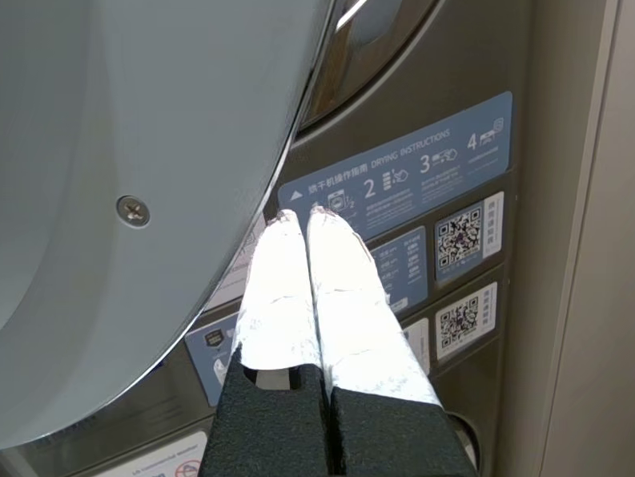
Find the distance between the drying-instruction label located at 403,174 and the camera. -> 20.9 in.
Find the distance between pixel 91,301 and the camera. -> 5.4 in.
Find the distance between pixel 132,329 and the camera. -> 5.5 in.
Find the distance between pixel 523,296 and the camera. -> 32.5 in.
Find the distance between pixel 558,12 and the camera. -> 22.6 in.
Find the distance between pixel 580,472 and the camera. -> 44.3 in.
